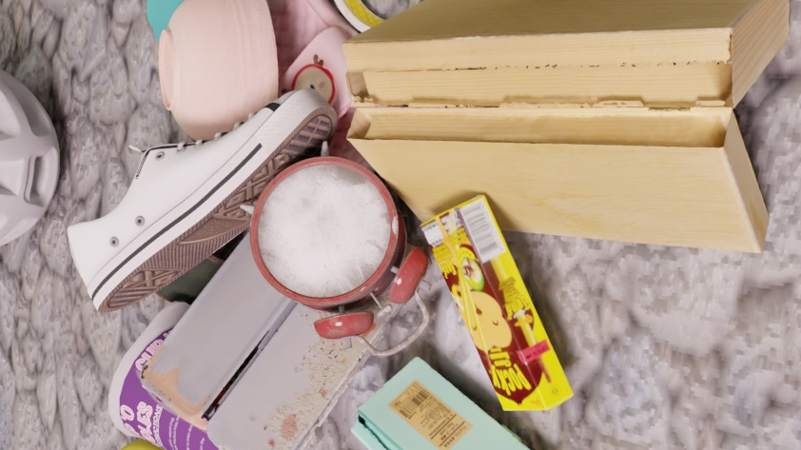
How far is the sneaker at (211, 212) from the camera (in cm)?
69.0
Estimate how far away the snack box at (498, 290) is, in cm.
60.5
